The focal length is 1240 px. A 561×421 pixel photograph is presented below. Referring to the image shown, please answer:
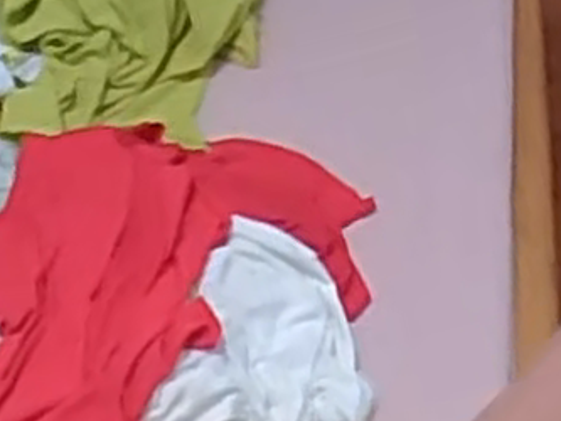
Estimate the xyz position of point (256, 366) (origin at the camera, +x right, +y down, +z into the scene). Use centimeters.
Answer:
(-1.7, 11.5, 91.2)

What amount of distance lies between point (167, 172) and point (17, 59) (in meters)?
0.220

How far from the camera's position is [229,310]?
934 millimetres

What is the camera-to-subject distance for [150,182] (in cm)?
99.8

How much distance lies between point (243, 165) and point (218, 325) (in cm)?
20.7

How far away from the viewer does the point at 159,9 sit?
113.8 cm

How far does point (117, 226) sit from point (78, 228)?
2.9cm

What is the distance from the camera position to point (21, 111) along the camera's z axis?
110.3 centimetres

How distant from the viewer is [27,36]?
1137 mm

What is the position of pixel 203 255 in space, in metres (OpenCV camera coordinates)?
(-0.059, 0.034, 0.952)

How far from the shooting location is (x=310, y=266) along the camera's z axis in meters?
0.982

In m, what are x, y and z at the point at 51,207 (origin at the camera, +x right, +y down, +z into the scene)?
(-0.175, -0.002, 0.952)

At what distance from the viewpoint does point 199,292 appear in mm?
936

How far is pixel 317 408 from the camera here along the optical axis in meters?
0.913

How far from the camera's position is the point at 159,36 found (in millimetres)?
1146
